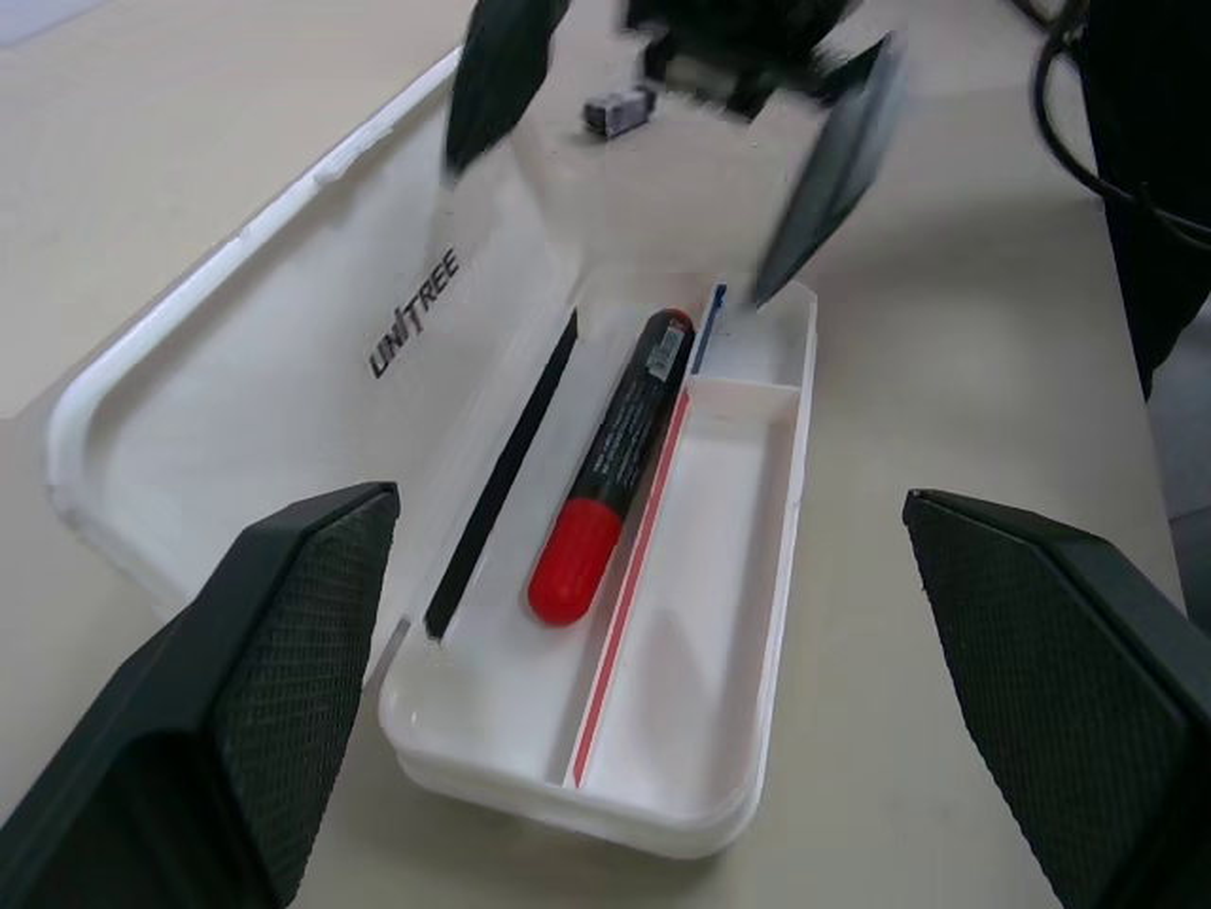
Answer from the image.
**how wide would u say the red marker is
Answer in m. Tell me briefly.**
My estimate is 0.017 m.

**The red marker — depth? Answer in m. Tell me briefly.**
It's roughly 0.200 m from the lens.

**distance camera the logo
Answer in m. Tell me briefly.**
I'd estimate 0.206 m.

